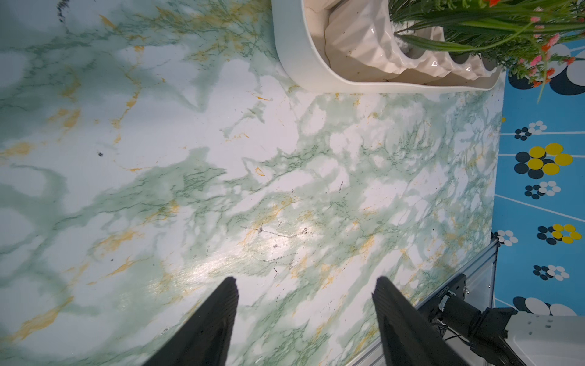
In camera coordinates, the potted gypsophila at pixel (510,32) has a depth of 0.183 metres.
Going by the hand-eye camera, the hand must shift toward the potted gypsophila at pixel (510,32) up.
Relative to my fingers, the potted gypsophila at pixel (510,32) is on my right.
